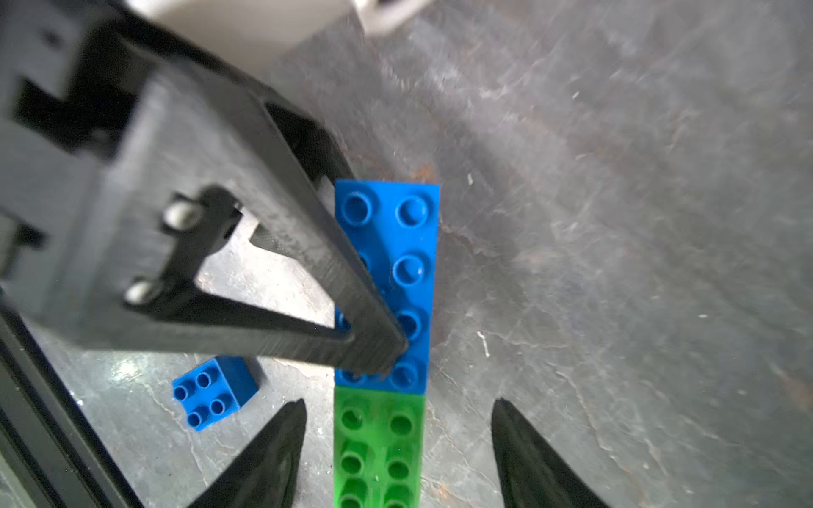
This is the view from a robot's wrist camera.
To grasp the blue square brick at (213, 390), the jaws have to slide left.
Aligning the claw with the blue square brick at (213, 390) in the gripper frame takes 10.9 centimeters left and 5.2 centimeters down.
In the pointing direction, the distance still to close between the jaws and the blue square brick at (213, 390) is 5.1 centimeters.
